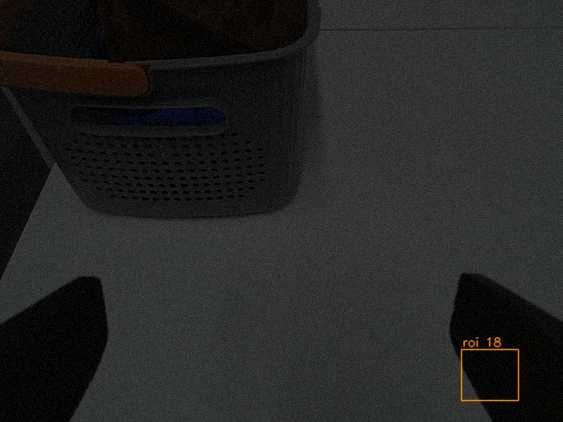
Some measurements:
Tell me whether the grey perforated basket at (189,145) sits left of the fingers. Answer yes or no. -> yes
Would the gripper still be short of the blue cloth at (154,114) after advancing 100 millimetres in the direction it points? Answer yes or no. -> yes
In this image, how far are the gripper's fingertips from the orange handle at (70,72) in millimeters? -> 261
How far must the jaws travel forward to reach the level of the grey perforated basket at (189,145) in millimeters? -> 259
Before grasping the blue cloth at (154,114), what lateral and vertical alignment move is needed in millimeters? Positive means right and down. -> -101, -4
